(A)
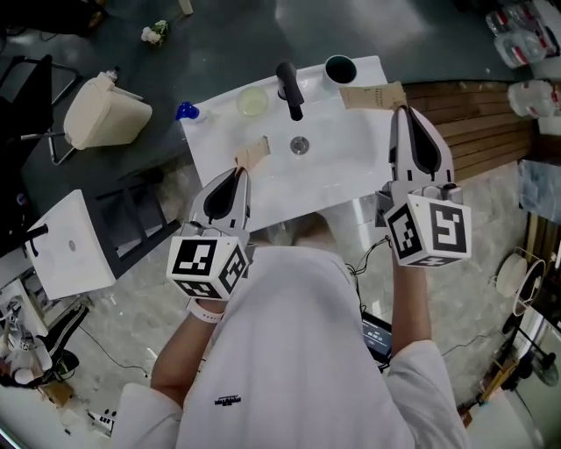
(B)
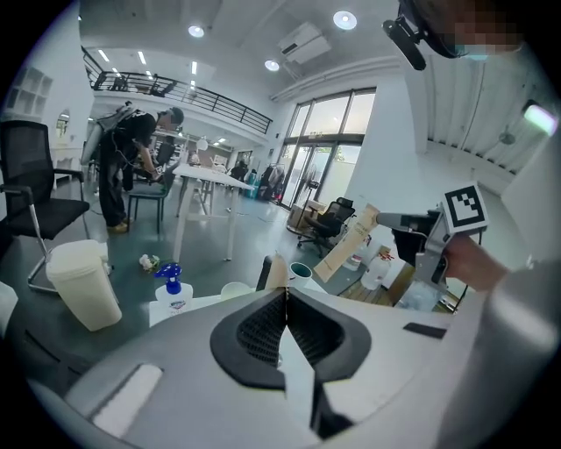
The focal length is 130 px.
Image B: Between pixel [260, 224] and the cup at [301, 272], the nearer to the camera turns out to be the cup at [301, 272].
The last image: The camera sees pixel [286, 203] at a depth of four hundred forty-six centimetres.
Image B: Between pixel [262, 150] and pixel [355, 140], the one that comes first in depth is pixel [355, 140].
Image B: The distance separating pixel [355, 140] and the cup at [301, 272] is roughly three hundred sixty-four centimetres.
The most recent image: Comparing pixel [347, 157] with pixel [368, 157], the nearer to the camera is pixel [368, 157].
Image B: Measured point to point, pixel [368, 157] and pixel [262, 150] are four hundred thirty-nine centimetres apart.
